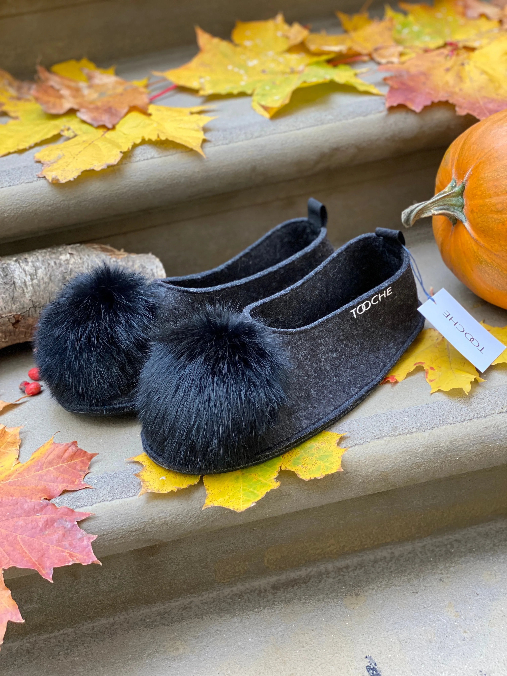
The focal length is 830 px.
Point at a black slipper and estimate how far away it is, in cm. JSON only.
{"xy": [132, 308], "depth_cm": 54.7}
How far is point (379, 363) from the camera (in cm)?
56.4
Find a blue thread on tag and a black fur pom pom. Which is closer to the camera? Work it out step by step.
Blue thread on tag: at (417, 273), depth ≈ 62.3 cm
Black fur pom pom: at (211, 391), depth ≈ 48.8 cm
Compare the depths: 48.8 < 62.3
Answer: black fur pom pom
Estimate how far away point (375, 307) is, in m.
0.56
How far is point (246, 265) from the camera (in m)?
0.62
